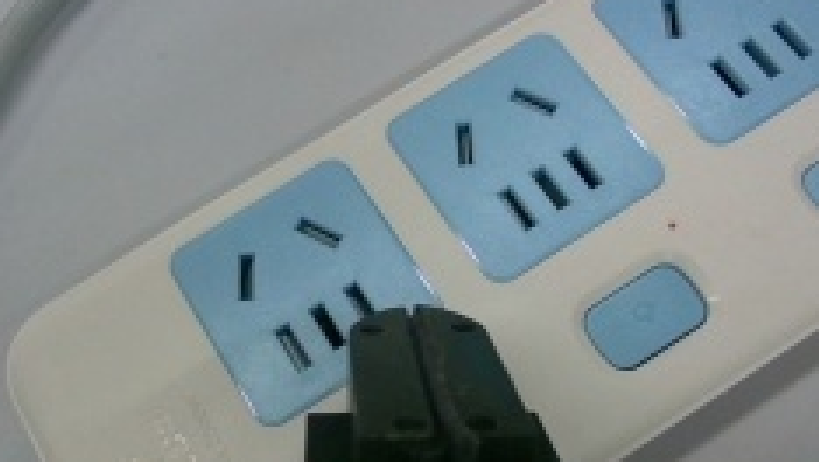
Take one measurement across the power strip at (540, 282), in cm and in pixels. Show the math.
True size: about 7.0 cm
Edge pixels: (416, 78), (639, 446)
Apparent size = sqrt((639 - 416)^2 + (446 - 78)^2) = 430 px
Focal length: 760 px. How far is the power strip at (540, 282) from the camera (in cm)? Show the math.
Distance = focal length * true size / apparent size = 760 * 7.0 / 430 = 12.4 cm
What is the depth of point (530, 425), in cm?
7.7
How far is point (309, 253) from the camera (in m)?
0.12
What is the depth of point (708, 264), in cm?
11.7
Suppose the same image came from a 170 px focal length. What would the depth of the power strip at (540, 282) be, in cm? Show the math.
Distance = focal length * true size / apparent size = 170 * 7.0 / 430 = 2.8 cm
